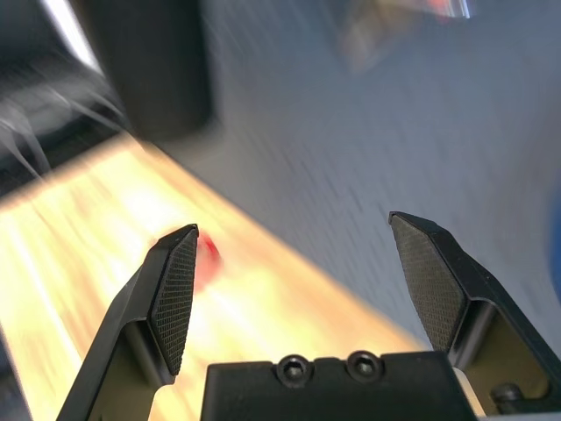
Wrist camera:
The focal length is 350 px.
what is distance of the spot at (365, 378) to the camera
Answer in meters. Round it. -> 0.06 m
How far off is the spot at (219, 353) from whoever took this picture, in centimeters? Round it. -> 31 cm
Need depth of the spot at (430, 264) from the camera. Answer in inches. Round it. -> 4 in
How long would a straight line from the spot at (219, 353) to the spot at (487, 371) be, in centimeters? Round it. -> 27 cm
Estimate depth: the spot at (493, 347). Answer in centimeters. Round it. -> 8 cm
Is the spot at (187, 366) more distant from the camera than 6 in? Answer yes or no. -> yes
